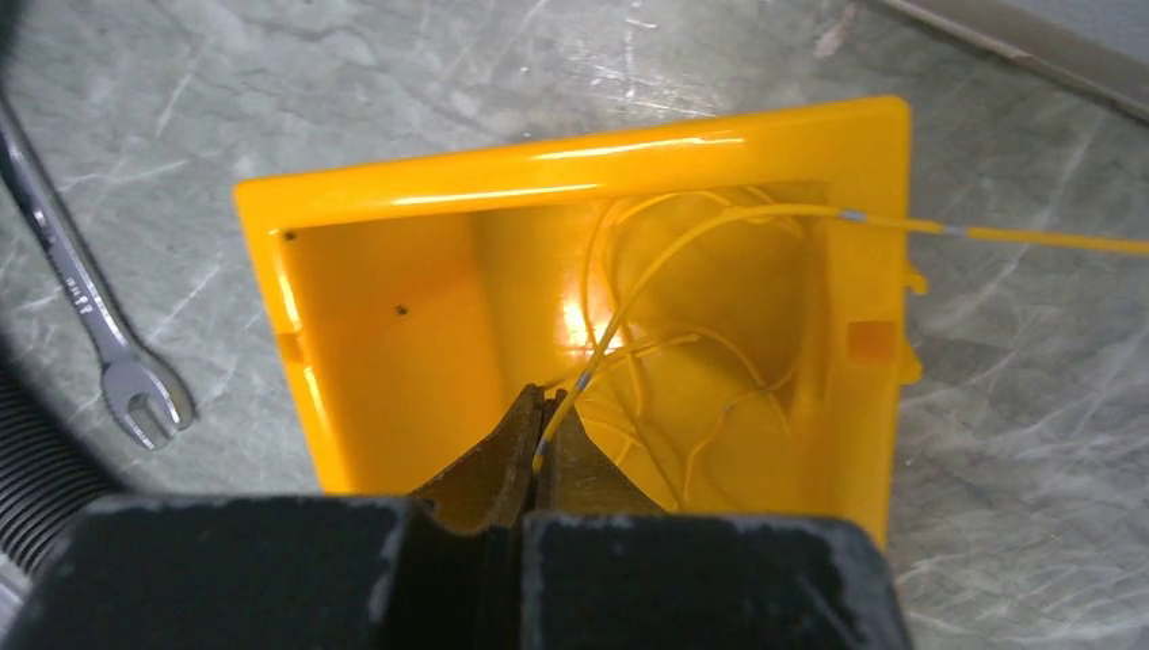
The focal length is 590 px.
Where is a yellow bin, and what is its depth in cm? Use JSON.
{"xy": [394, 339], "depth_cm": 14.6}
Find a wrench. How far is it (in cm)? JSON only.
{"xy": [81, 298], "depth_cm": 25.1}
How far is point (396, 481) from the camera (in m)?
0.146
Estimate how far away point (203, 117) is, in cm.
20.6
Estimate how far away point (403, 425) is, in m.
0.149
